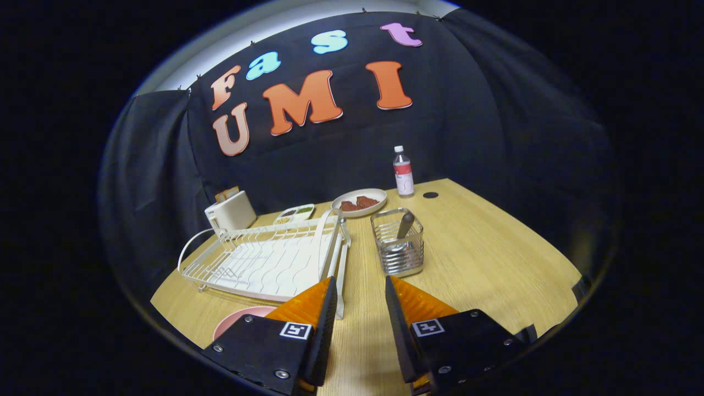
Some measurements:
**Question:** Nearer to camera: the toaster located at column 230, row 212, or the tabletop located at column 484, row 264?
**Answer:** the tabletop

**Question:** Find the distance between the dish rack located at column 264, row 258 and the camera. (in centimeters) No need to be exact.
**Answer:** 38 cm

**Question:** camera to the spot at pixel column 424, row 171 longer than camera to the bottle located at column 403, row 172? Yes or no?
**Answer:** yes

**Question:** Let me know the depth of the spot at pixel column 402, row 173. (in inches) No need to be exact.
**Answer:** 21 in

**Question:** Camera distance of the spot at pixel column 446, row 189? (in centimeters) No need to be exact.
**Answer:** 55 cm

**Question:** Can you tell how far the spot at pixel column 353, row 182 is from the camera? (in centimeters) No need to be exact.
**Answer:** 76 cm

